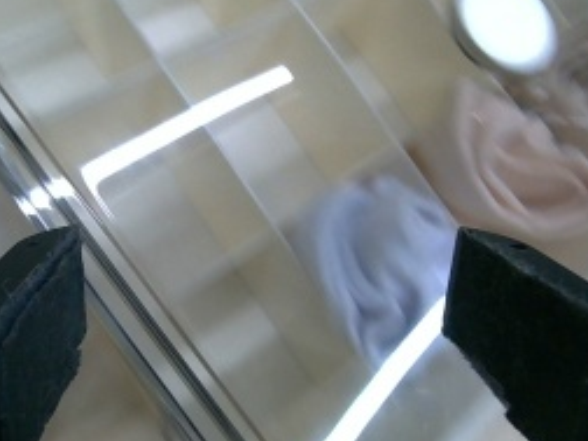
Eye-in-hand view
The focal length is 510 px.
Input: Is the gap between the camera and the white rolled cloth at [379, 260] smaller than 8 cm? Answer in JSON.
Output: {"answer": false}
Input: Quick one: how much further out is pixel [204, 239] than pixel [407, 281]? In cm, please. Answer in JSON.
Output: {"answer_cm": 5.4}
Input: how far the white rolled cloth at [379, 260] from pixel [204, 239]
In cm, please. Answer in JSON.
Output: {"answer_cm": 7.9}
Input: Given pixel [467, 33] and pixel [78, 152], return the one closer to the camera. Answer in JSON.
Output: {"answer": "pixel [467, 33]"}
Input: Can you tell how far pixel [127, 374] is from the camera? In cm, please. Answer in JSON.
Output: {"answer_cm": 17.1}
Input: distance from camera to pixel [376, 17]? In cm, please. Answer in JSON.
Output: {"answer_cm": 22.4}
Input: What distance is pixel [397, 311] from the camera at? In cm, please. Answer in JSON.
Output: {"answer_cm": 14.1}
